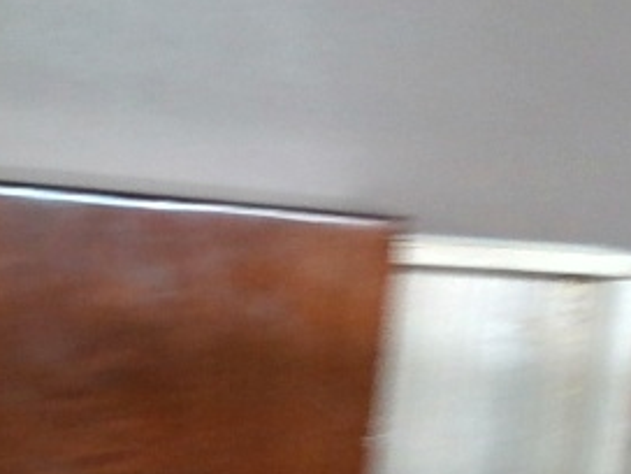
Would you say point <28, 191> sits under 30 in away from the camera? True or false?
True.

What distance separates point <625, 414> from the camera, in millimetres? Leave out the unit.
440

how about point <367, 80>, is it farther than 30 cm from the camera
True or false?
True.

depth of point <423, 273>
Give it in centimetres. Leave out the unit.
43.8

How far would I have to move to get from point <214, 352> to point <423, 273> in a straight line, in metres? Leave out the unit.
0.128

